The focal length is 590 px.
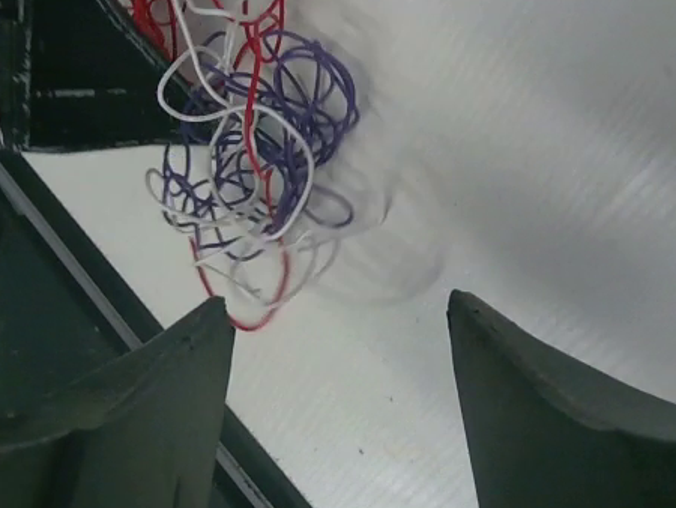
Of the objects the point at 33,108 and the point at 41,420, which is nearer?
the point at 41,420

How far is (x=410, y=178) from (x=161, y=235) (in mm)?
141

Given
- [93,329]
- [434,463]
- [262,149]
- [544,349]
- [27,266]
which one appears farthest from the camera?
[27,266]

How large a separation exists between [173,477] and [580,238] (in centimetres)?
15.3

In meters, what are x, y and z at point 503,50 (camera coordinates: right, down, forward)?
(0.058, -0.072, 0.203)

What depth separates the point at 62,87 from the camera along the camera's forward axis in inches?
8.08

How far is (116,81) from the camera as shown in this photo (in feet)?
0.716

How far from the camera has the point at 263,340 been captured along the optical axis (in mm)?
272

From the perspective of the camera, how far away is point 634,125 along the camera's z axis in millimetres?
184

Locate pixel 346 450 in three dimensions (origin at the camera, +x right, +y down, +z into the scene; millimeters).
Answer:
(4, 84, 254)

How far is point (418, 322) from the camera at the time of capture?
0.230m

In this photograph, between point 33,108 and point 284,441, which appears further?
point 284,441

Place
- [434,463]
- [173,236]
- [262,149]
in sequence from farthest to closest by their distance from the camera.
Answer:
[173,236] > [262,149] > [434,463]

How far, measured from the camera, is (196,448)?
111mm

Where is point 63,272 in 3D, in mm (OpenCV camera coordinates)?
(-160, 11, 344)

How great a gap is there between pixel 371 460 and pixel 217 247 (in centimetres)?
12.0

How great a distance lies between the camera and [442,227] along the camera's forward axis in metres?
0.221

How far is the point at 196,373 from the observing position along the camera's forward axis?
11.1cm

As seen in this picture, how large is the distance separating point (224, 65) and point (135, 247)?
0.357ft

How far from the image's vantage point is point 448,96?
215 mm

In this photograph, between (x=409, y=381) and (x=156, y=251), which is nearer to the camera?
(x=409, y=381)

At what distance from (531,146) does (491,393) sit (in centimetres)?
12.0

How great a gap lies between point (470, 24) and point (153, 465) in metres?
0.182
